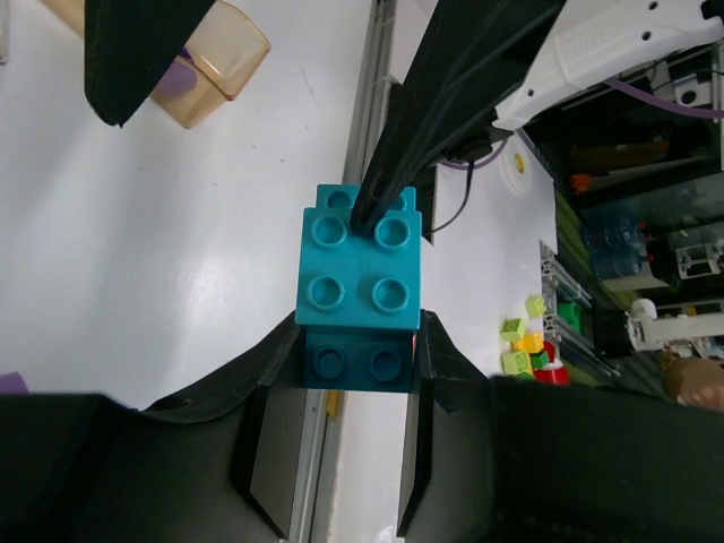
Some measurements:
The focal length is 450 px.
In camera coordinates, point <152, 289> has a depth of 12.6 inches.
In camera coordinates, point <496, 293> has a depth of 28.7 inches.
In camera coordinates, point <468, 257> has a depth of 26.8 inches.
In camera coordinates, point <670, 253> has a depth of 168.5 inches.
